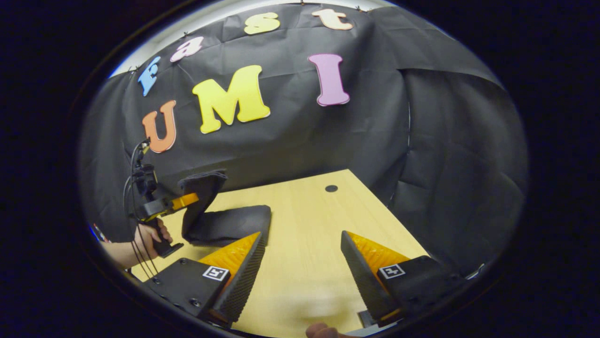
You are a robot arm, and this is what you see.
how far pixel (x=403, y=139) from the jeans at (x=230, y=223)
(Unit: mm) 974 millimeters
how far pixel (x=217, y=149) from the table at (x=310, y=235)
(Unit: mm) 573 millimeters
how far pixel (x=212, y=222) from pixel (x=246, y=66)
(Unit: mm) 742 millimeters
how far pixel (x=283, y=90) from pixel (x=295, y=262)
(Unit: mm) 699 millimeters
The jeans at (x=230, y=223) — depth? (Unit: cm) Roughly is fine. 43 centimeters
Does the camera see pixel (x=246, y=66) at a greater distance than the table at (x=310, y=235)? yes
